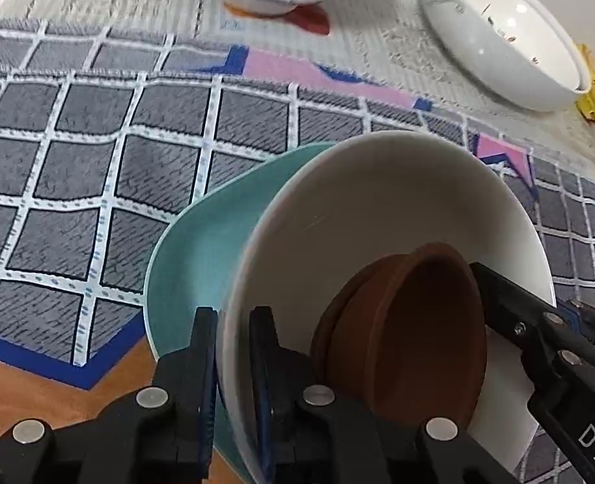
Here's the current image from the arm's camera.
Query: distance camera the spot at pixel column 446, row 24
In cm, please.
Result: Approximately 27.3 centimetres.
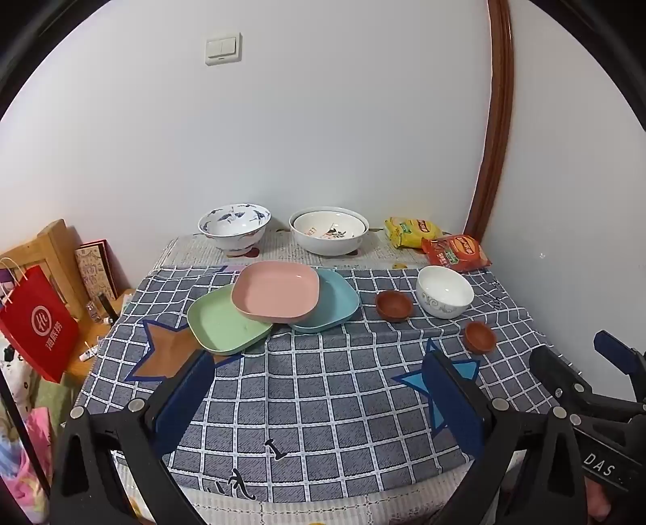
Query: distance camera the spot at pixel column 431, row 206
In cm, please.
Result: Approximately 72.0 centimetres.
